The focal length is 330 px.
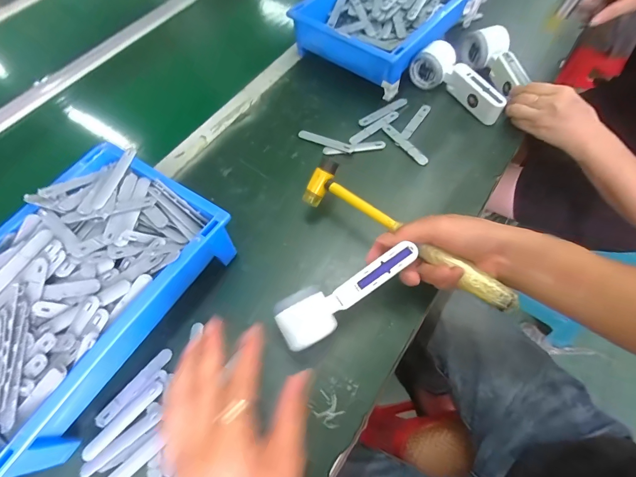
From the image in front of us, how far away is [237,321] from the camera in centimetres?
40.8

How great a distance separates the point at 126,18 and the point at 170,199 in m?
1.005

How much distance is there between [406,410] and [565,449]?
0.503 m

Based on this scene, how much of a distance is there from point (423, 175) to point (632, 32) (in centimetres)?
106.3

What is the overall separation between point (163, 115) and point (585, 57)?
84.24 inches

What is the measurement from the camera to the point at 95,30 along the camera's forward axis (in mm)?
1040

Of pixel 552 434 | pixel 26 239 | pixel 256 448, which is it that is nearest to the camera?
pixel 256 448

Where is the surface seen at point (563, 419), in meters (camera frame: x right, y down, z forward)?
(0.316, 0.233, 0.426)

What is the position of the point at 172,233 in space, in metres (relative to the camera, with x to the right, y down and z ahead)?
(-0.167, -0.006, 0.378)

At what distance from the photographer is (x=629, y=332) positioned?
32.2 centimetres

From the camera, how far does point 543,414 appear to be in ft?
1.427

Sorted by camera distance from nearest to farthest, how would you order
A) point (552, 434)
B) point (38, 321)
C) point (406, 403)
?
point (38, 321) → point (552, 434) → point (406, 403)

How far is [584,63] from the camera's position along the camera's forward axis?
1.117 meters

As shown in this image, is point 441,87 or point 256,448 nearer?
point 256,448

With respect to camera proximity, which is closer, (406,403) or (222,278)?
(222,278)

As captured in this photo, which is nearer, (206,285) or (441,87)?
(206,285)

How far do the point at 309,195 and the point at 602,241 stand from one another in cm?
64.9

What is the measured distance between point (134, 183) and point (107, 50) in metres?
0.525

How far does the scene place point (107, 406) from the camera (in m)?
0.359

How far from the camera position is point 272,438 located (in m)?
0.246

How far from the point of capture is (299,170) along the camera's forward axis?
49.7 centimetres

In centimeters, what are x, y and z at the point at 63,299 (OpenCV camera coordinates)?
(-25.6, 6.2, 33.2)

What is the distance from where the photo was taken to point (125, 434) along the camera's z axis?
34.5cm
